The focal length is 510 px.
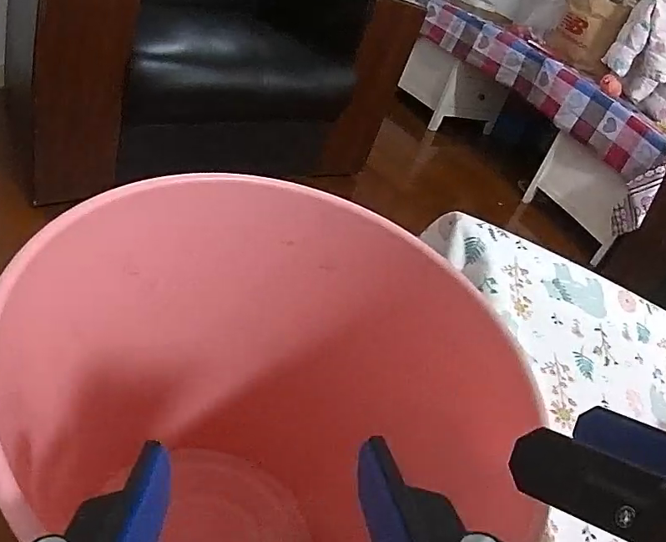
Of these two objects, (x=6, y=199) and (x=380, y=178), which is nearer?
(x=6, y=199)

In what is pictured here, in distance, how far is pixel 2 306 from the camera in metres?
0.146

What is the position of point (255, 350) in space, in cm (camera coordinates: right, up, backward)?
(-4.7, -4.9, -31.2)

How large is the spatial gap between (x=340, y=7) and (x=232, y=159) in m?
0.477

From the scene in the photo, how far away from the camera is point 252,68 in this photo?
1.039m

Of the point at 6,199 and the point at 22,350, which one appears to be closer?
the point at 22,350

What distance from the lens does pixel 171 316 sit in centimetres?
26.7

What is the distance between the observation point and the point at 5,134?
114.8 centimetres

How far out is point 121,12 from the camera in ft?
2.566

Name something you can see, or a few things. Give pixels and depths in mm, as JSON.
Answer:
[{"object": "bin", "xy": [72, 291], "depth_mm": 197}]

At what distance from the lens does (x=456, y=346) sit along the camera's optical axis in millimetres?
250

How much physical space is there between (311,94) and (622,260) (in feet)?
3.734

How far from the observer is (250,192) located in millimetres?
256

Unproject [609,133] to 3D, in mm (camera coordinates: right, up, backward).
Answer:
(937, 477, -1514)

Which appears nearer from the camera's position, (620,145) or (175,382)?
(175,382)

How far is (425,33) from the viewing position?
6.564ft

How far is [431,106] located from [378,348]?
6.632 feet

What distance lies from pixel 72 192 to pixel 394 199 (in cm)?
88.9
